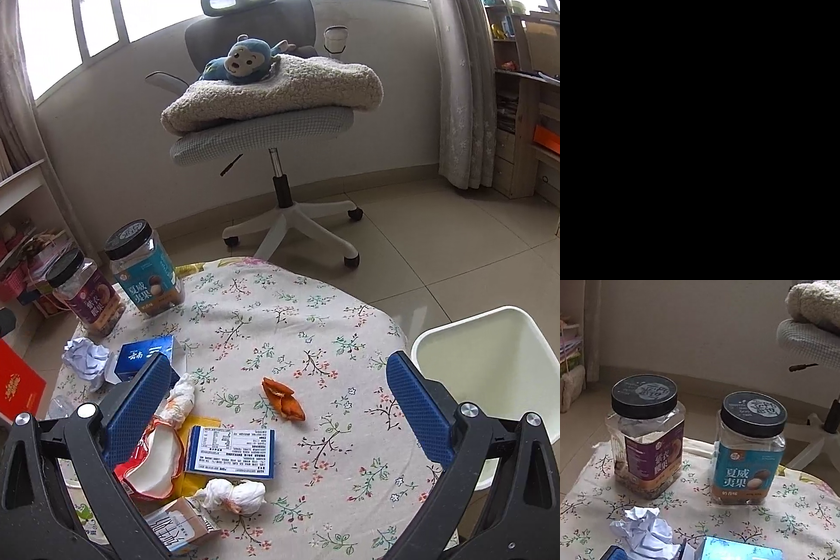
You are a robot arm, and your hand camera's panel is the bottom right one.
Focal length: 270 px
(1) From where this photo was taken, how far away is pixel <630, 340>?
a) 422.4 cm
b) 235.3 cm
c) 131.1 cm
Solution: c) 131.1 cm
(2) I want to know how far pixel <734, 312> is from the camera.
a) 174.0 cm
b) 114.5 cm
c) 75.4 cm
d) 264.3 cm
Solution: b) 114.5 cm
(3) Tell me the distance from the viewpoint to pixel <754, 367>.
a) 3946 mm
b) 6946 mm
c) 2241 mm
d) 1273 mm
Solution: d) 1273 mm
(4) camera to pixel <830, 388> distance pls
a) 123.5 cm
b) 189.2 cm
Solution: a) 123.5 cm
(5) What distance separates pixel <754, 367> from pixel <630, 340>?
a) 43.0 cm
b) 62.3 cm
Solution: b) 62.3 cm
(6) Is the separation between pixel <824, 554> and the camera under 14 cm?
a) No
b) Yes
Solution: a) No
